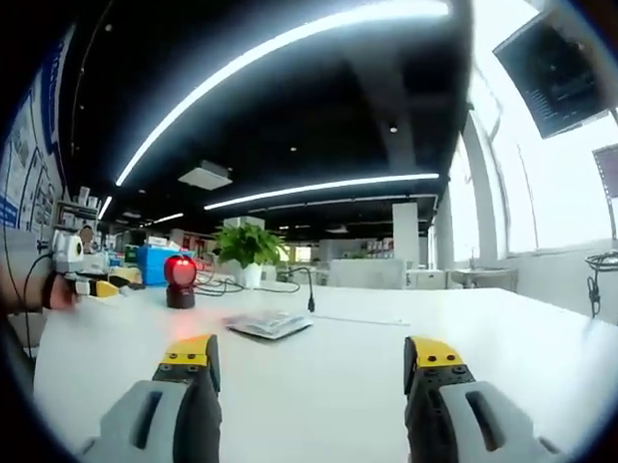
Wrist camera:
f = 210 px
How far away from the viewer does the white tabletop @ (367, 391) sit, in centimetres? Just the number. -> 16.6
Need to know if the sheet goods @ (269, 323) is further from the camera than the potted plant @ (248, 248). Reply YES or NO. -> NO
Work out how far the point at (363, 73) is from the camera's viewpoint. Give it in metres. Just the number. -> 1.773
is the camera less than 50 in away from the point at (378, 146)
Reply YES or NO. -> NO
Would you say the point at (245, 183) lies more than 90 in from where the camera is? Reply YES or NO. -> YES
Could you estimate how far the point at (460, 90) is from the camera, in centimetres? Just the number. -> 159.0
